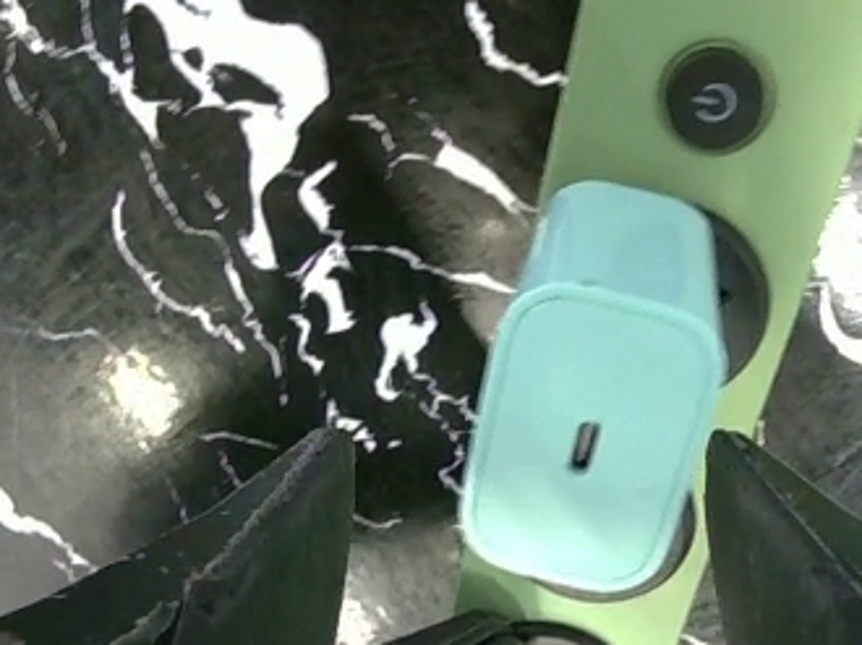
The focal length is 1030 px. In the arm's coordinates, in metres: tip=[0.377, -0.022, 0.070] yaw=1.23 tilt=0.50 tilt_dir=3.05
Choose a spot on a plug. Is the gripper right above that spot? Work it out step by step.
Plug: at (607, 366)
Spot straight below the gripper: (525, 457)
Error right in the picture ≈ 0.013 m
Error up in the picture ≈ 0.024 m
Picture right, in the arm's axes = (cos(yaw), sin(yaw)) = (cos(1.23), sin(1.23)) = (0.334, 0.942)
Picture up, in the arm's axes = (-sin(yaw), cos(yaw)) = (-0.942, 0.334)
Move = error right × picture right + error up × picture up = 0.013 × (0.334, 0.942) + 0.024 × (-0.942, 0.334) = (-0.018, 0.020) m
New position = tip + move = (0.377, -0.022) + (-0.018, 0.020) = (0.359, -0.002) m
Distance to move = √((-0.018)² + 0.020²) = 0.027 m
Lined up (within 0.02 m)? 0.027 ≥ 0.02, so no
